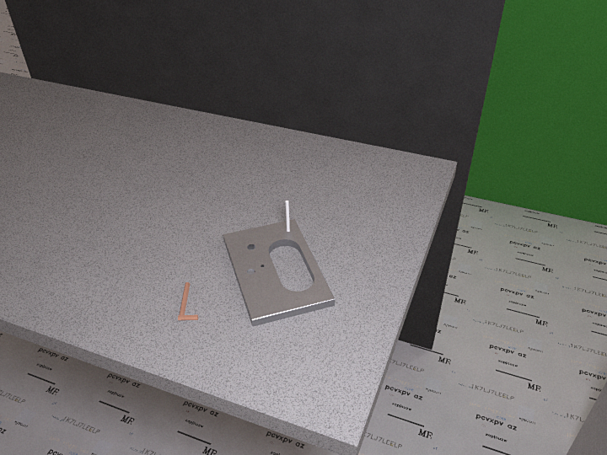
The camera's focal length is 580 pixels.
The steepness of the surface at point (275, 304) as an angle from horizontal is 0 deg.
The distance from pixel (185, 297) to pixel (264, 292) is 9.4cm.
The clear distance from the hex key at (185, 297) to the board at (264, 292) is 5.6cm.
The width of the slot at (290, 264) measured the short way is 4.1cm.
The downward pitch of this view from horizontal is 40 deg.
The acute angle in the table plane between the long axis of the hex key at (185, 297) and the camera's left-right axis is 89 deg.
